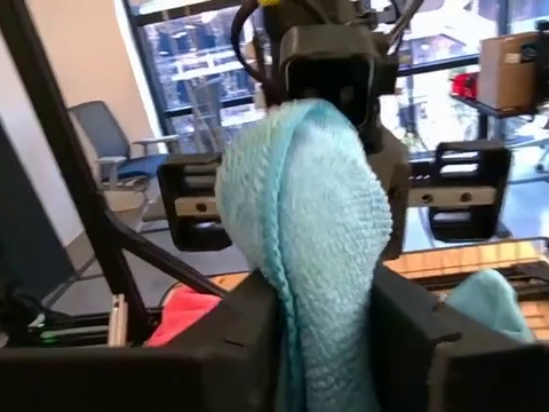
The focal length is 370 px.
[request] Depth reading at point [49, 223]? Measure in meters. Tell me briefly.
[reply] The range from the camera to point [49, 223] is 2.6 m.
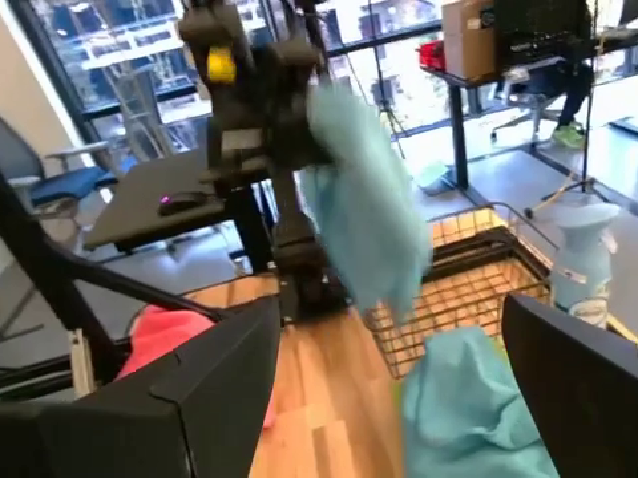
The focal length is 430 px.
[request] Depth reading at point [238, 219]? Measure in meters. Tell me briefly.
[reply] The range from the camera to point [238, 219] is 1.1 m.
